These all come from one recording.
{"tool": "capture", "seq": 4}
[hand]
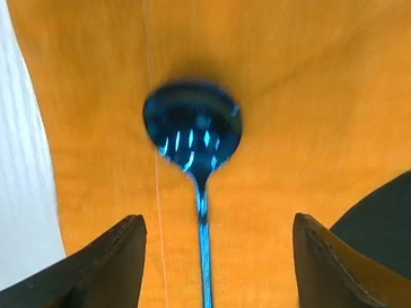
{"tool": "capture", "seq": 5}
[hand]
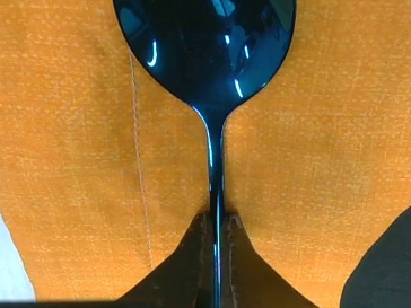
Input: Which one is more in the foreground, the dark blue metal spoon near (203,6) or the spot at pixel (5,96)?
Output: The dark blue metal spoon near (203,6)
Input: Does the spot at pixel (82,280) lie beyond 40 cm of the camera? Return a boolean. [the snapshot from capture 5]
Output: False
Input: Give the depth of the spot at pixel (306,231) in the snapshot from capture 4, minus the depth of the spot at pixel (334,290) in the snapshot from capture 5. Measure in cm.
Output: -3.3 cm
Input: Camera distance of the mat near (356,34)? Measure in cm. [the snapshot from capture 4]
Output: 16.8 cm
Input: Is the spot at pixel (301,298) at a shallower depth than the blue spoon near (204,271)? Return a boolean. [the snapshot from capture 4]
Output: True
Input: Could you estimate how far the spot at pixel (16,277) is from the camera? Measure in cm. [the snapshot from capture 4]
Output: 22.8 cm
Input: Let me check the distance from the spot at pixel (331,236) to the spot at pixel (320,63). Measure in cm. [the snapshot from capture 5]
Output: 6.1 cm
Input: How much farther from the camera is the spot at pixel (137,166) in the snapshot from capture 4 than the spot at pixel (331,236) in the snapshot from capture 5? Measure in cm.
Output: 5.2 cm
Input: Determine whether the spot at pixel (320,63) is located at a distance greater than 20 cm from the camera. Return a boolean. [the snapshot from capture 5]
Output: False
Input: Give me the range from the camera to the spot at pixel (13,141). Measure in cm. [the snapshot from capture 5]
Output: 13.3 cm
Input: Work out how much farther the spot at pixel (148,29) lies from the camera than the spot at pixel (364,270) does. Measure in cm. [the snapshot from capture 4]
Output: 7.6 cm
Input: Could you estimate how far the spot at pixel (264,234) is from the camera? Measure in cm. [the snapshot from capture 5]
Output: 14.6 cm
